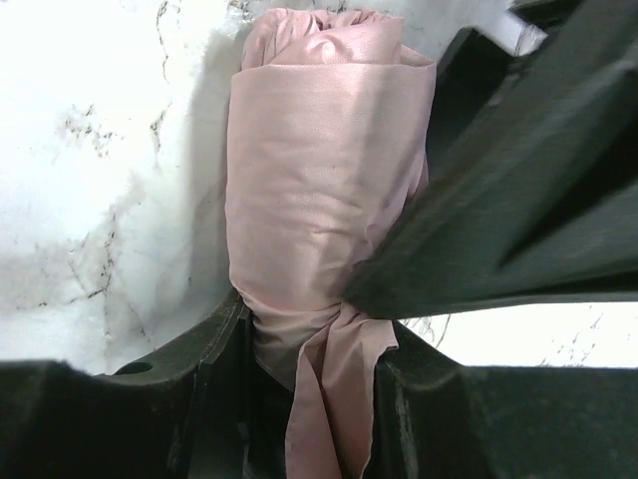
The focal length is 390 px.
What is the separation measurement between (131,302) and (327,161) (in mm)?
87

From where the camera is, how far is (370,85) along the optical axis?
0.342 ft

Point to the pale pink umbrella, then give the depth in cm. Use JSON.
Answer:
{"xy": [319, 170], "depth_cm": 10.6}

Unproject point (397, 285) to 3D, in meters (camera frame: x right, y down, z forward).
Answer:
(0.018, 0.011, 0.095)

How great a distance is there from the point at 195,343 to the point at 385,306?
4.6 centimetres

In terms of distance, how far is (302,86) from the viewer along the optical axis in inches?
4.13

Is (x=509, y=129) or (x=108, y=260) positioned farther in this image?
(x=108, y=260)

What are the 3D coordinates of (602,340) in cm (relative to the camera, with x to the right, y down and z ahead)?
(25.6, 9.0, 35.3)

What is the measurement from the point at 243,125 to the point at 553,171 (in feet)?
0.269

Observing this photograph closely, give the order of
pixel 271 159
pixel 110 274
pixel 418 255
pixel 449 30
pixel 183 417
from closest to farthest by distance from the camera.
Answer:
pixel 183 417 → pixel 418 255 → pixel 271 159 → pixel 110 274 → pixel 449 30

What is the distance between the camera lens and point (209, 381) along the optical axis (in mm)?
76

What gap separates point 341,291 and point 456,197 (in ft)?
0.148

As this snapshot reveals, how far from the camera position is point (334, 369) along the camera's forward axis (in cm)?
10.3

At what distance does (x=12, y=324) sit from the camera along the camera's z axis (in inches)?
4.80

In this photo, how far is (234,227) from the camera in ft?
0.397

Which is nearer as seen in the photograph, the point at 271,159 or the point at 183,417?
the point at 183,417

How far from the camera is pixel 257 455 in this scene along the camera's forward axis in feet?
0.391

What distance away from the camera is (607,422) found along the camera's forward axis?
0.031 meters
